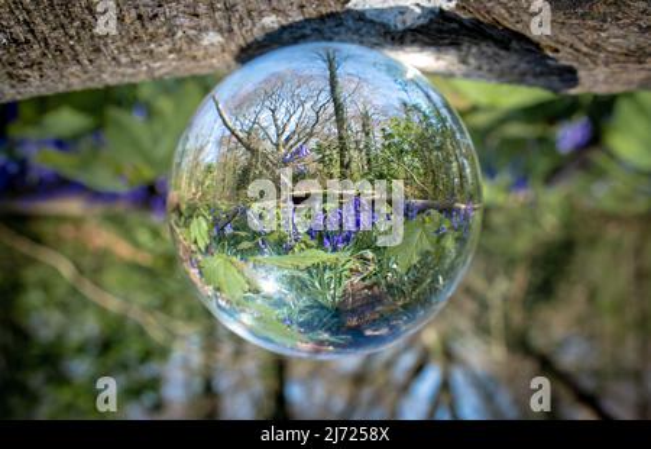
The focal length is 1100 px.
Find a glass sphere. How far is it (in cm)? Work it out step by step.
Position in the image: (324, 200)
Edges: (304, 354), (347, 47)
Size in the image = sqrt((347 - 304)^2 + (354 - 47)^2) = 310 px
Actual size ≈ 8.0 cm
Distance from the camera = focal length * actual size / size in the image = 1100 * 8.0 / 310 = 28.4 cm
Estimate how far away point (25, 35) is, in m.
0.287
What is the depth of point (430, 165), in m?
0.288
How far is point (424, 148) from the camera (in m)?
0.289
